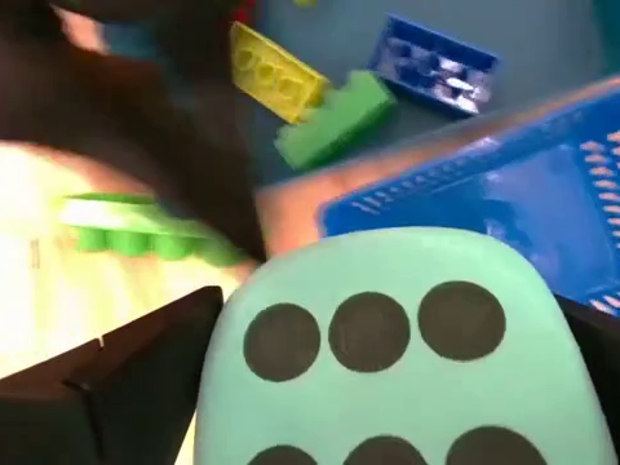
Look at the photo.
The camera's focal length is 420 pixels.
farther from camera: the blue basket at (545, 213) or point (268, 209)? Point (268, 209) is the more distant one.
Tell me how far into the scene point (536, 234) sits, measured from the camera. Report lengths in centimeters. 22.7 centimeters from the camera.
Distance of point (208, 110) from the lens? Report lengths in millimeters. I'd estimate 94 millimeters.
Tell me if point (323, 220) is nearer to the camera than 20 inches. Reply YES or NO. YES
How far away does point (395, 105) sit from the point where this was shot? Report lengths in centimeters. Estimated at 23.9 centimeters.
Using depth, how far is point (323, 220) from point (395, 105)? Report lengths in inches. Just about 3.4 inches.
